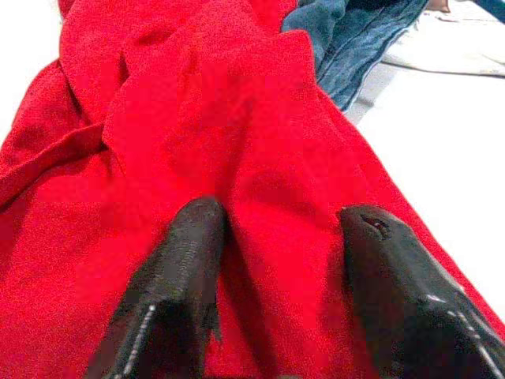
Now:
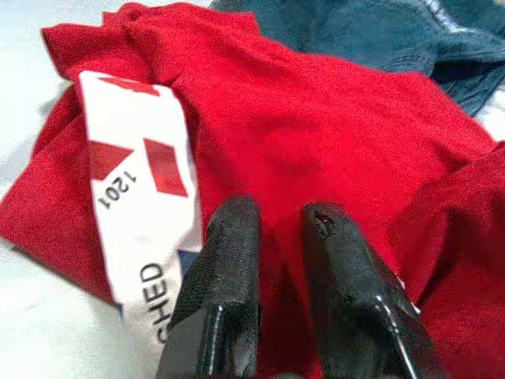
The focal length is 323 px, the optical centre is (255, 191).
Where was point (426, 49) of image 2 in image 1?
out of view
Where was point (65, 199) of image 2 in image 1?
out of view
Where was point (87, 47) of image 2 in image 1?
out of view
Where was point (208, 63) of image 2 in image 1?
out of view
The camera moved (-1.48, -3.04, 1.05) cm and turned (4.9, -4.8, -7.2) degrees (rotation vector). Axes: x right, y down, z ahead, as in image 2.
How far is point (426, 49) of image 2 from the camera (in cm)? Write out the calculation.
In image 1: out of view, so can't triangulate
Depth by eye ≈ 24.7 cm
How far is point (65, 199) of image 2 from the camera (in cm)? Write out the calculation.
In image 1: out of view, so can't triangulate
Depth by eye ≈ 12.6 cm
